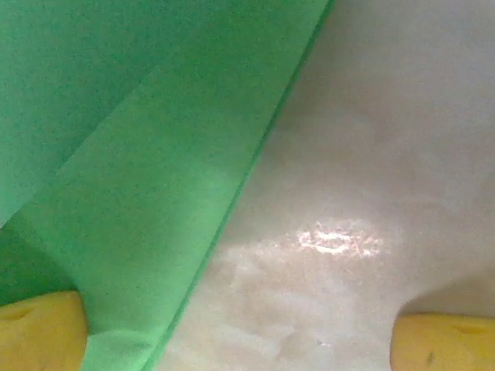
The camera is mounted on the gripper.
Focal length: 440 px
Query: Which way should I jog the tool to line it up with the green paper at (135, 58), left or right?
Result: Left.
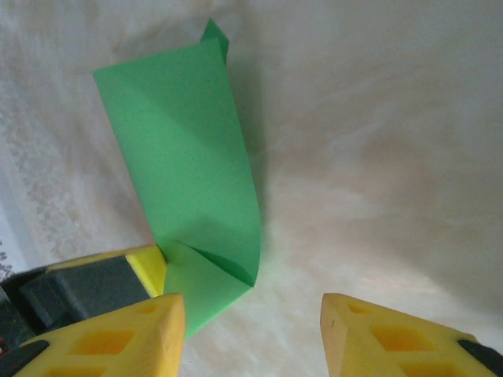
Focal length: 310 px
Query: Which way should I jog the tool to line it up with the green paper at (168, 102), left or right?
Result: Left.
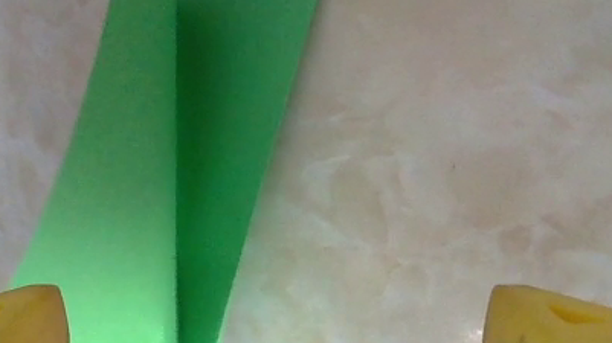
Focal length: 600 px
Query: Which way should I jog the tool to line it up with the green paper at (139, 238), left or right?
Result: Left.
